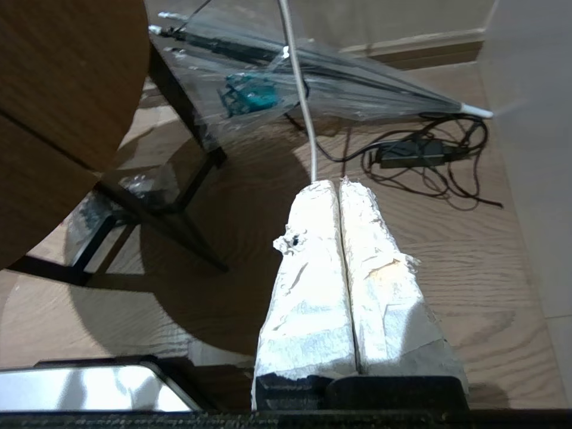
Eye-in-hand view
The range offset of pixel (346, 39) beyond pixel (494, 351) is 5.0 inches.
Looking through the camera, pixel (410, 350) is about 2.8 inches away.
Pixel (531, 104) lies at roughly 21.8 inches from the camera.
